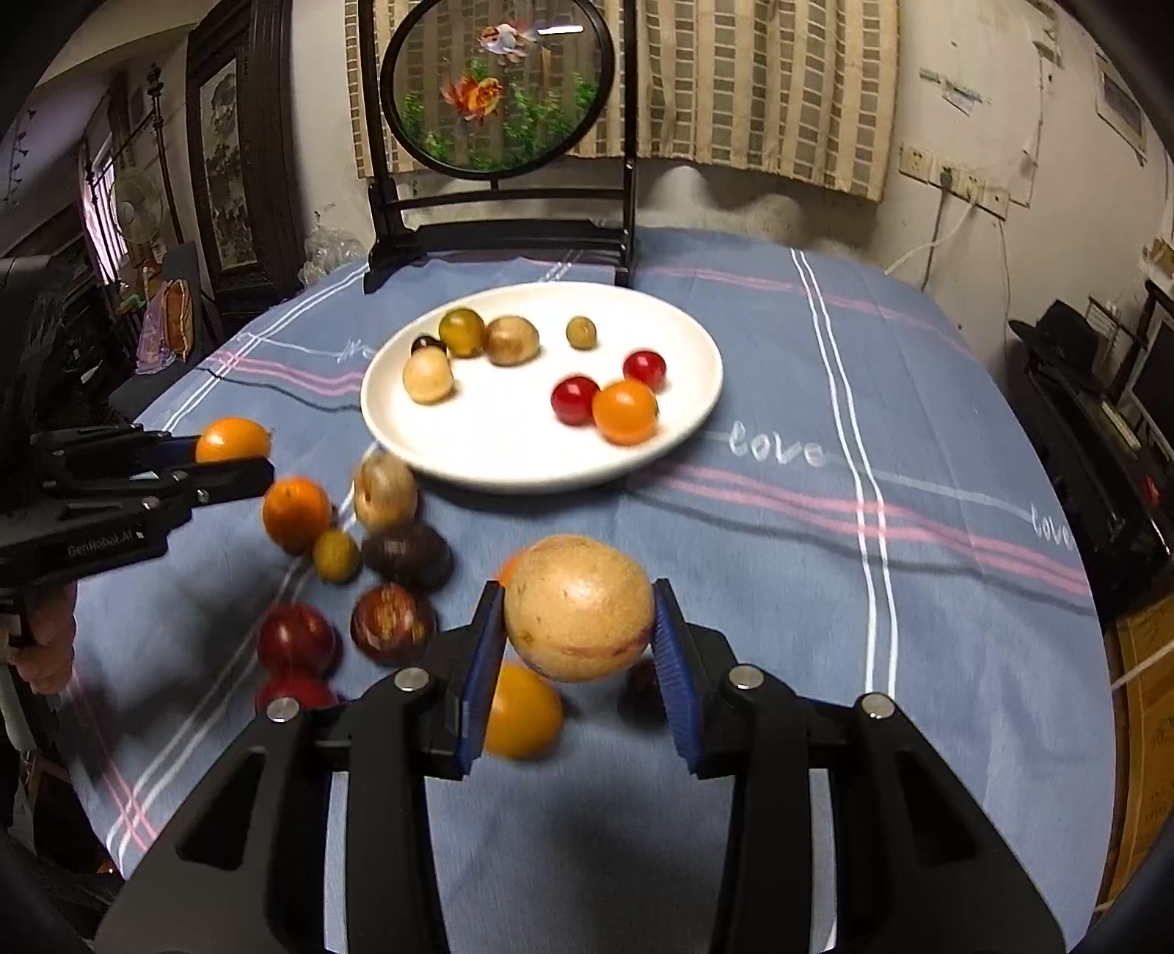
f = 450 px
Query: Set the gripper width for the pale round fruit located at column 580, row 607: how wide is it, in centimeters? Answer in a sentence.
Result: The physical width of the pale round fruit located at column 580, row 607 comes out to 3.7 cm.
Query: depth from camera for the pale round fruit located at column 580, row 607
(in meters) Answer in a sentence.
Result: The pale round fruit located at column 580, row 607 appears at a camera distance of 0.101 m.
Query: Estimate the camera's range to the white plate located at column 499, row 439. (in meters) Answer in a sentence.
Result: From the viewpoint of this photo, the white plate located at column 499, row 439 is 0.287 m away.
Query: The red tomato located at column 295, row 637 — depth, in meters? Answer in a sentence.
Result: The red tomato located at column 295, row 637 sits 0.160 m from the camera.
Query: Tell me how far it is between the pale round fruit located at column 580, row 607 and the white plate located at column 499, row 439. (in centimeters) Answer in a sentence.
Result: The straight-line distance between the pale round fruit located at column 580, row 607 and the white plate located at column 499, row 439 is 20.1 cm.
